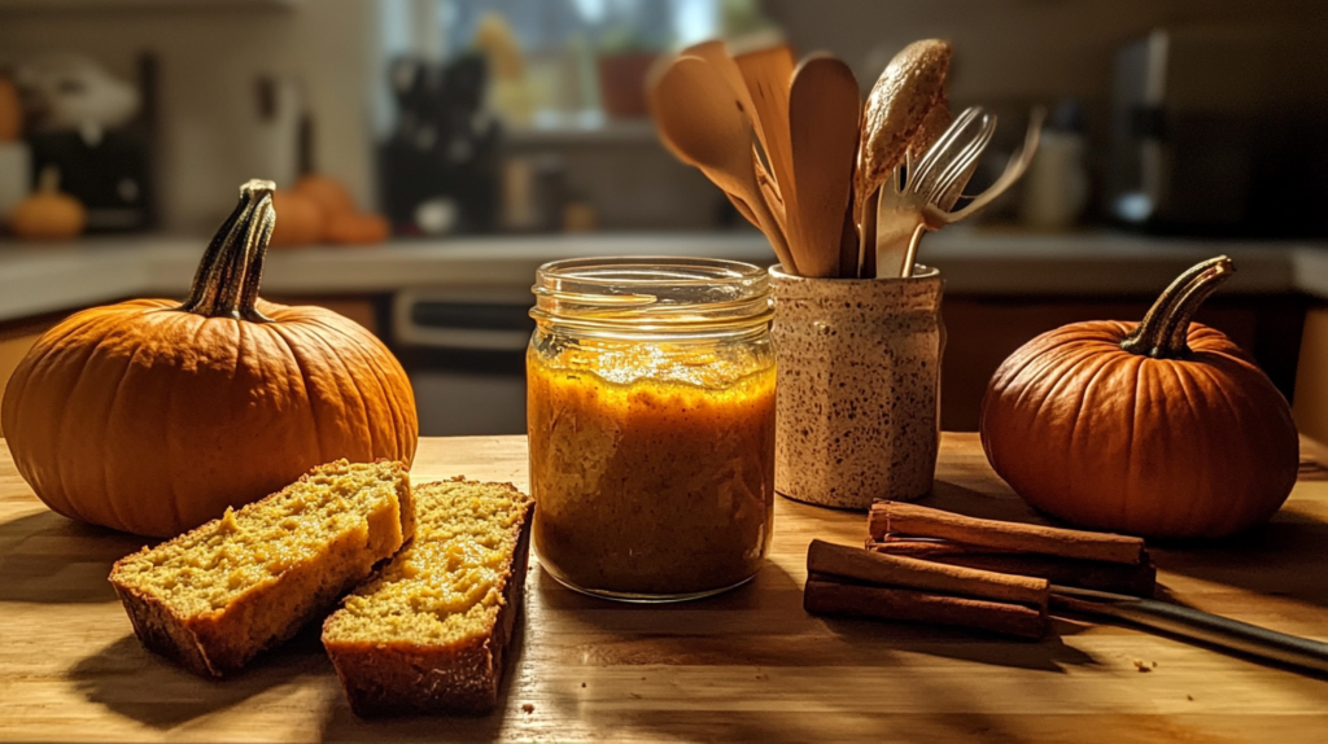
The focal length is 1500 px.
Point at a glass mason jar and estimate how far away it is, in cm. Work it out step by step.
Pixel: (651, 425)
Endpoints: (649, 259), (654, 598)
Span in pixels = √((654 − 649)² + (598 − 259)²) = 339 px
Actual span ≈ 11.9 cm
Distance = focal length × actual span / span in pixels = 1500 × 11.9 / 339 = 52.7 cm
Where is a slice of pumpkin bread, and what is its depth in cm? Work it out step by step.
Pixel: (265, 567)
Endpoints: (134, 630), (407, 493)
Span in pixels = √((407 − 134)² + (630 − 493)²) = 305 px
Actual span ≈ 10.1 cm
Distance = focal length × actual span / span in pixels = 1500 × 10.1 / 305 = 49.7 cm
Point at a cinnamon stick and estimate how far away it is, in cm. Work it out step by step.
Pixel: (1030, 565)
Endpoints: (868, 545), (1154, 581)
Span in pixels = √((1154 − 868)² + (581 − 545)²) = 288 px
Actual span ≈ 10.3 cm
Distance = focal length × actual span / span in pixels = 1500 × 10.3 / 288 = 53.6 cm
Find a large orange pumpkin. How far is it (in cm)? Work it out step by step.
Pixel: (1144, 423)
Endpoints: (984, 407), (1294, 437)
Span in pixels = √((1294 − 984)² + (437 − 407)²) = 311 px
Actual span ≈ 12.1 cm
Distance = focal length × actual span / span in pixels = 1500 × 12.1 / 311 = 58.4 cm
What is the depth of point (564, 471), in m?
0.534
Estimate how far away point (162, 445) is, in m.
0.565
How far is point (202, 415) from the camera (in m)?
0.564
